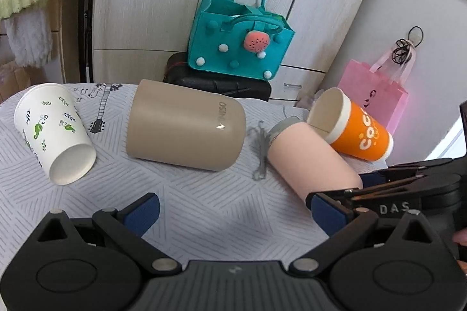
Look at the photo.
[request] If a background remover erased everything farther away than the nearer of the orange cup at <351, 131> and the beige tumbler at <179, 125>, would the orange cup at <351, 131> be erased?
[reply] yes
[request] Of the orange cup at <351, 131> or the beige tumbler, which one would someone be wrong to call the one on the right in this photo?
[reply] the beige tumbler
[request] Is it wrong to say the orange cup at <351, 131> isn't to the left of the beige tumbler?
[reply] no
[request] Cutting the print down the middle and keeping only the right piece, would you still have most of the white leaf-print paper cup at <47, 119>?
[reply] no
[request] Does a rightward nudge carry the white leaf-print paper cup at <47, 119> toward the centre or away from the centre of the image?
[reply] toward the centre
